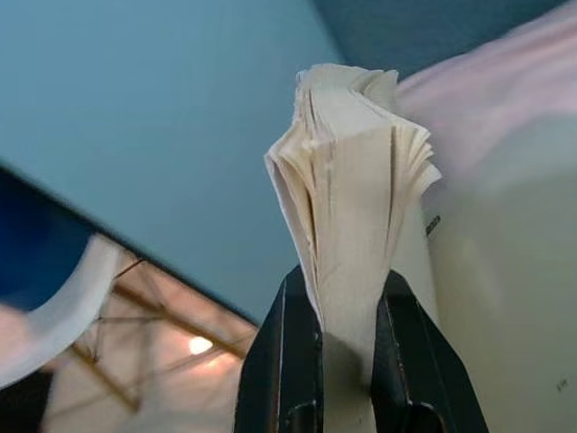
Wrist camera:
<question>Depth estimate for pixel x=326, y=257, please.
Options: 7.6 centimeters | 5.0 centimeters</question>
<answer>7.6 centimeters</answer>
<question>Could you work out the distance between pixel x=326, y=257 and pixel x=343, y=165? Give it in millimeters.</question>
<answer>17 millimeters</answer>
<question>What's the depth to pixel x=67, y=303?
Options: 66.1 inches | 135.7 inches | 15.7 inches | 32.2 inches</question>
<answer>32.2 inches</answer>
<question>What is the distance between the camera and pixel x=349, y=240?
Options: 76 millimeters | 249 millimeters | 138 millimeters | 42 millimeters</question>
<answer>76 millimeters</answer>
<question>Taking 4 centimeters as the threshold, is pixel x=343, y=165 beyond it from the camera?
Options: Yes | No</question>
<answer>Yes</answer>
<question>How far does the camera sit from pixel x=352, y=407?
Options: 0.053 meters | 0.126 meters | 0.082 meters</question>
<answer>0.082 meters</answer>
